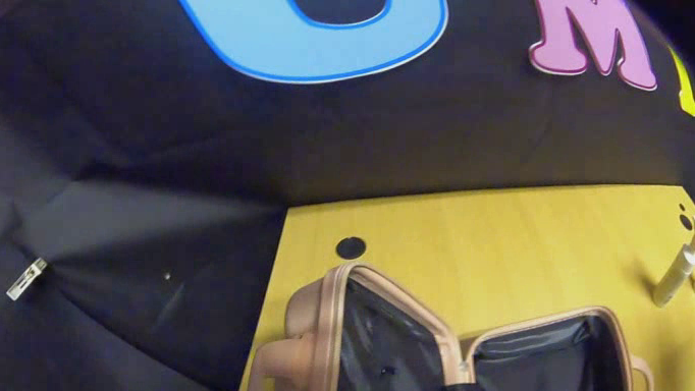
Estimate, in the real 3D scene, the distance from pixel (x=418, y=105) to pixel (x=138, y=230). (in cm) Round it.

52 cm

Camera-to-pixel (x=539, y=346) range in cm? Round it.

35 cm

the depth at pixel (x=105, y=239) in cm? Round it.

46 cm

Checking: how far is pixel (x=317, y=197) from my camera right now in cm? Round it.

64 cm

Which has more distance from the camera: pixel (x=418, y=105) or pixel (x=138, y=230)?

pixel (x=138, y=230)

How far away from the viewer does pixel (x=162, y=384) sit in cm? Round it.

47 cm

How far away from the viewer does pixel (x=334, y=179) sit in cm? Round it.

58 cm

